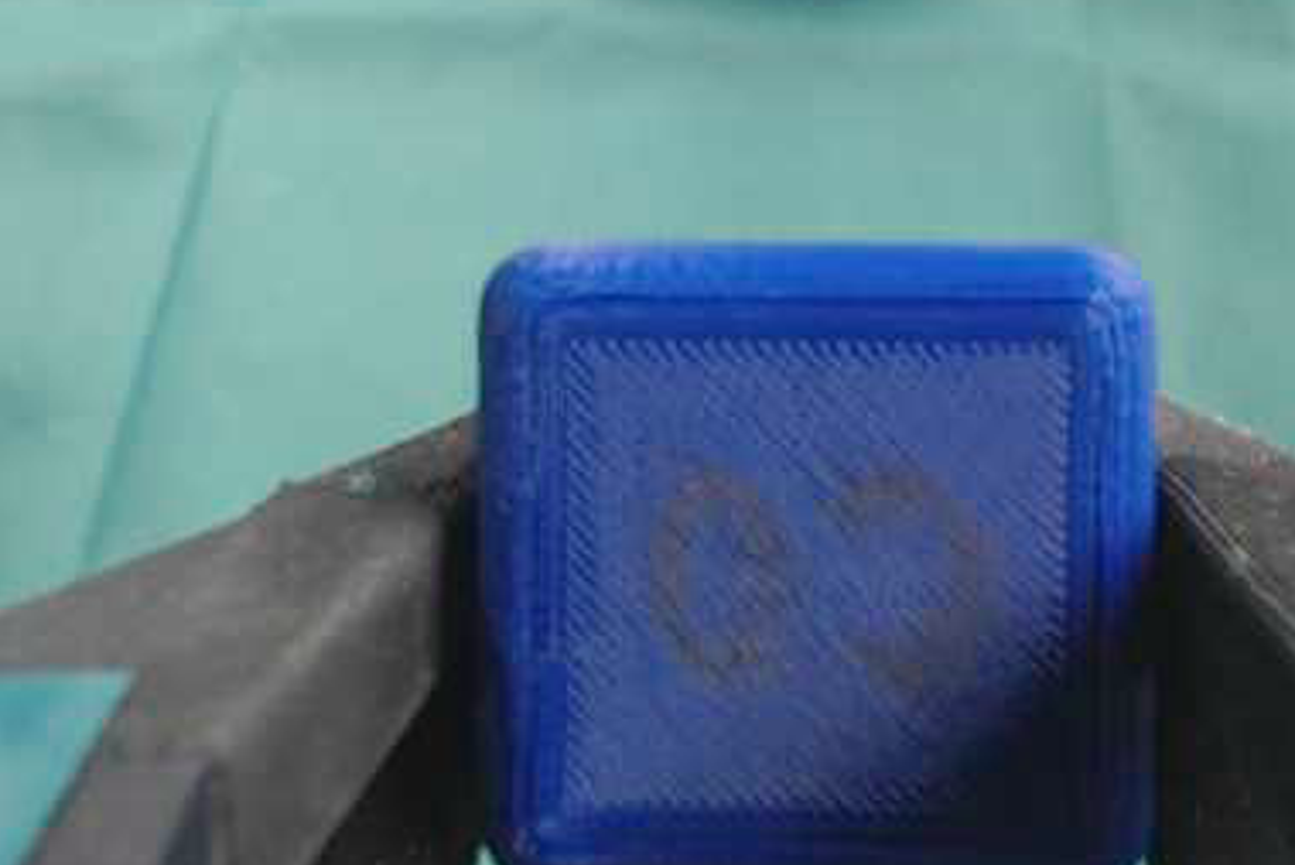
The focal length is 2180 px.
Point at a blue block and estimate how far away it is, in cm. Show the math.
Location: (818, 541)
Opposite edges: (486, 567), (1146, 567)
Apparent size = 1146 - 486 = 660 px
True size ≈ 4.2 cm
Depth = focal length · true size / apparent size = 2180 · 4.2 / 660 = 13.9 cm
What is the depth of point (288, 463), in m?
0.49
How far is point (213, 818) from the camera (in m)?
0.10
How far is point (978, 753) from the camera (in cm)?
13.8
